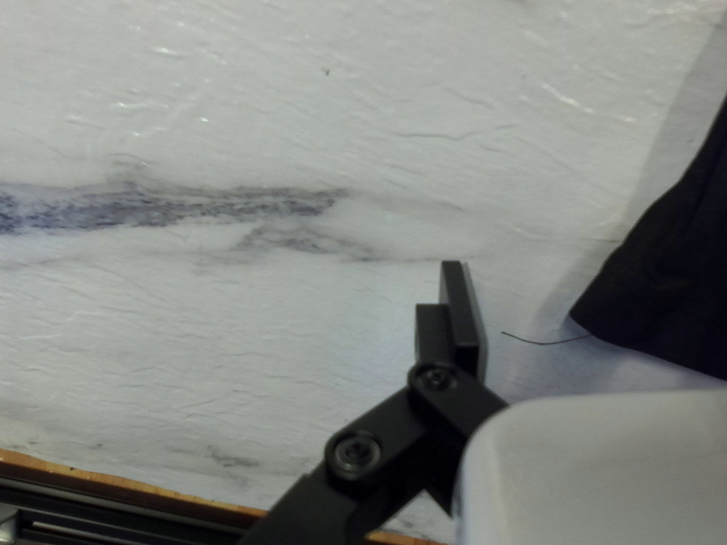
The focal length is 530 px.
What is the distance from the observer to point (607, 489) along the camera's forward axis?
0.07 meters

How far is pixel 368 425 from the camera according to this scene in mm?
102

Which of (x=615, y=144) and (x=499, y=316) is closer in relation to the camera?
(x=615, y=144)

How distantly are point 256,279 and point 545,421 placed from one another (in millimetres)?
131

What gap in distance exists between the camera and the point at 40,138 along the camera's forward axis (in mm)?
171

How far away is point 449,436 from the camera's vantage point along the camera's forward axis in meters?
0.10

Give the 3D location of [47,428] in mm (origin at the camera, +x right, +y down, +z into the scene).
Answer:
(-128, 64, 224)

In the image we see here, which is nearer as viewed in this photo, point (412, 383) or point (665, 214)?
point (412, 383)

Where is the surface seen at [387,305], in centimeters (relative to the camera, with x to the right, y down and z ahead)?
(0.9, 1.2, 19.0)

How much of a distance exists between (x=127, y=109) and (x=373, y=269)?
3.59 inches

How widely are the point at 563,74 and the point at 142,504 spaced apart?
0.24 meters

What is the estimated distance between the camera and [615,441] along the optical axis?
7.1 centimetres

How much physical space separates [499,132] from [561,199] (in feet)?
0.10

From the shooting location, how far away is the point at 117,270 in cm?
19.0

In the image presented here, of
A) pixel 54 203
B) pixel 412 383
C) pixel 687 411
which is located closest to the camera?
pixel 687 411

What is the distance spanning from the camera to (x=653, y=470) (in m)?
0.07

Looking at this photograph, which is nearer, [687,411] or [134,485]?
[687,411]

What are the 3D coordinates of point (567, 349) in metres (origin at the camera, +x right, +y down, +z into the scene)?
(0.076, 0.029, 0.194)

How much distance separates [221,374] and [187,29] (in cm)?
12.0

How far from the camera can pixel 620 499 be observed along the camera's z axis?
63 mm

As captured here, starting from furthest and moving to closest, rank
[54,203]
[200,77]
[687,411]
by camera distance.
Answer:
[54,203] > [200,77] > [687,411]

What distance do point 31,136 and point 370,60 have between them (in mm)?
108

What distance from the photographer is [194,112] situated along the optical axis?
0.17 m
